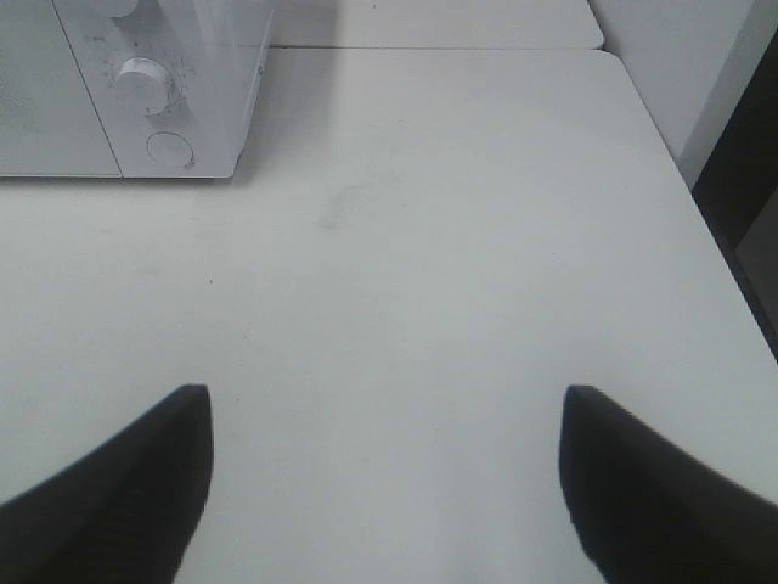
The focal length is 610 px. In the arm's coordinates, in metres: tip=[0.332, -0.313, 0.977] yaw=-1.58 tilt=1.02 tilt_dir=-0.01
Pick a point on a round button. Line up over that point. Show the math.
Round button: pixel (147, 88)
Going straight down, the gripper lands: below the picture
Offset right in the picture ≈ -0.164 m
Offset up in the picture ≈ 0.317 m
Picture right, in the arm's axes = (cos(yaw), sin(yaw)) = (cos(-1.58), sin(-1.58)) = (-0.009, -1.000)
Picture up, in the arm's axes = (-sin(yaw), cos(yaw)) = (1.000, -0.009)
Move = offset right × picture right + offset up × picture up = -0.164 × (-0.009, -1.000) + 0.317 × (1.000, -0.009) = (0.318, 0.161) m
Target = tip + move = (0.332, -0.313) + (0.318, 0.161) = (0.650, -0.152) m
Length of the move = √(0.318² + 0.161²) = 0.356 m
Lined up already (within 0.02 m)? 0.356 ≥ 0.02, so no
